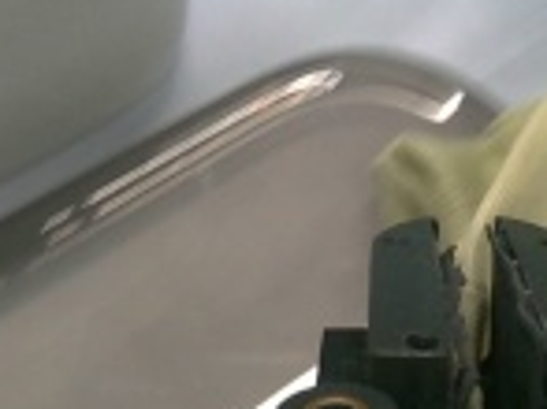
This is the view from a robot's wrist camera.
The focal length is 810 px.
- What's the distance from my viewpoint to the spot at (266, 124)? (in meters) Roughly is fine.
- 0.17 meters
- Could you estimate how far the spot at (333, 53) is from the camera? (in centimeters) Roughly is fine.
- 18 centimeters
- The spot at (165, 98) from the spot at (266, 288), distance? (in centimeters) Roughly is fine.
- 5 centimeters
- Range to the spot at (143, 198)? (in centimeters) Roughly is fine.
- 16 centimeters
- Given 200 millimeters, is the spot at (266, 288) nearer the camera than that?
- yes
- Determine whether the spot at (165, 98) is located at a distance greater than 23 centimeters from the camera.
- no
